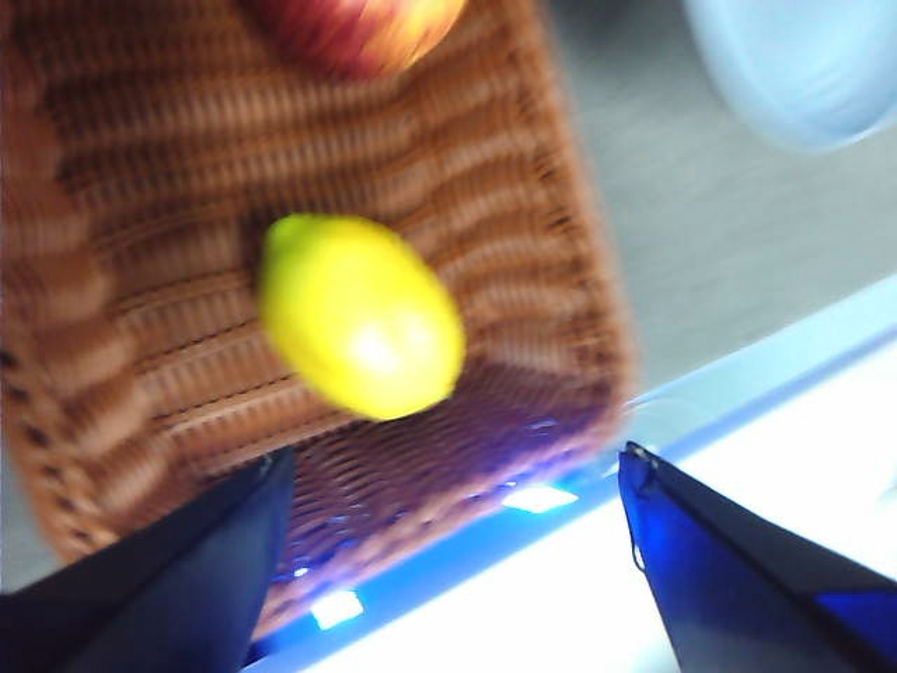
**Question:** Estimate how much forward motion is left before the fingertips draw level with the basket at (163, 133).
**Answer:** Approx. 118 millimeters.

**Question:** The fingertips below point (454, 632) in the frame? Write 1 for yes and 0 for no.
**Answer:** 0.

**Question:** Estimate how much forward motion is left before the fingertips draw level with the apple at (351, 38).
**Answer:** Approx. 105 millimeters.

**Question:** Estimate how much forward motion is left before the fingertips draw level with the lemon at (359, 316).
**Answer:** Approx. 80 millimeters.

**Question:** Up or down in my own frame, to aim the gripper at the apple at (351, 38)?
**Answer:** To aim directly at the apple at (351, 38), the end effector must shift, in its own frame, up.

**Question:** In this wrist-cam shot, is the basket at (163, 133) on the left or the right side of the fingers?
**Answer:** Left, as far as I can tell.

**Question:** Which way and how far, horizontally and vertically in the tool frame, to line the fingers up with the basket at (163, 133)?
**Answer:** Go 102 millimeters to the left and 60 millimeters up.

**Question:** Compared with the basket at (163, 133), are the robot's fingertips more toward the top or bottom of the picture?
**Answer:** The robot's fingertips are nearer the bottom of the picture than the basket at (163, 133).

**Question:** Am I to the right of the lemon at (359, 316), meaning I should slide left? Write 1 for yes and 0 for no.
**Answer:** 1

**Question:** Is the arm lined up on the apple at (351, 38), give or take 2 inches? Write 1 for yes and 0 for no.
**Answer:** 0

